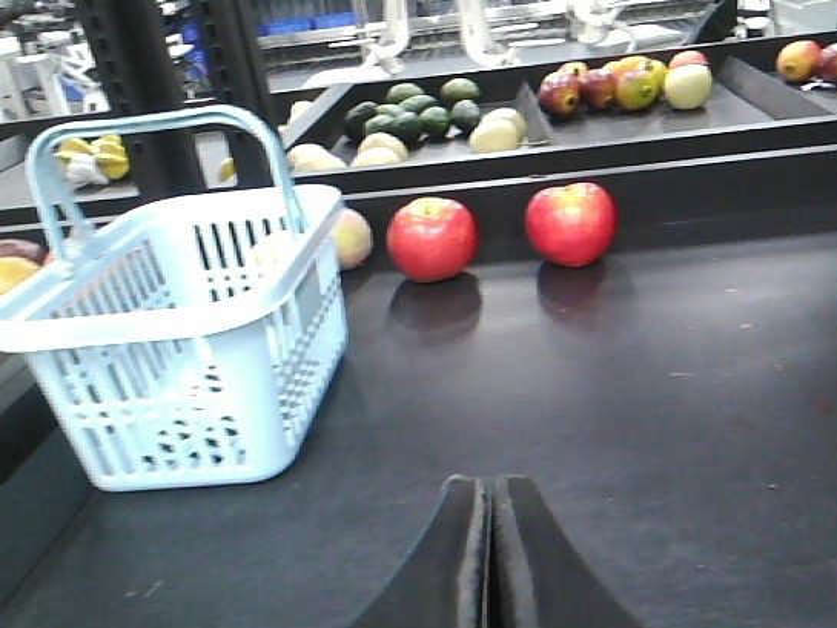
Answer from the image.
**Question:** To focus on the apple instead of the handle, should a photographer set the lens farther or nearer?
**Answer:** farther

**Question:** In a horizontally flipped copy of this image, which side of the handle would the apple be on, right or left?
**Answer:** left

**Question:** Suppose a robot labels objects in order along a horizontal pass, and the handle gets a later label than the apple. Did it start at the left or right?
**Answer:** right

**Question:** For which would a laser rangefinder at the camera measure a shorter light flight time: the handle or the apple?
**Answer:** the handle

